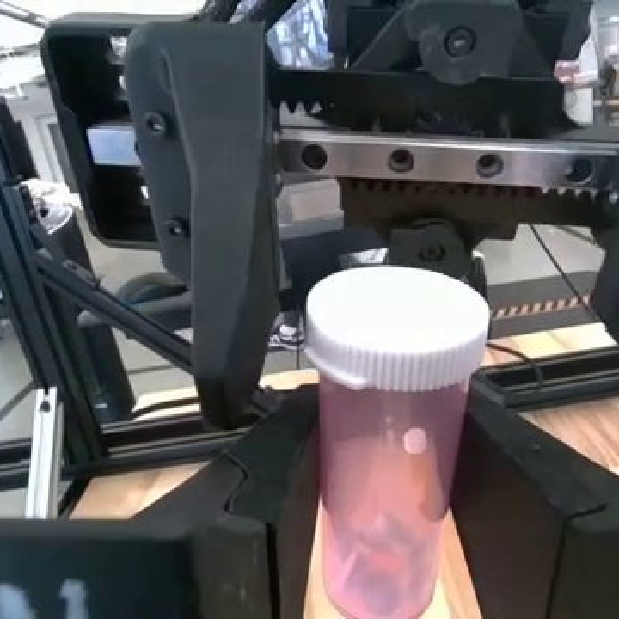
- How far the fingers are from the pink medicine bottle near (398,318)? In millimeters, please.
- Approximately 31 millimeters.
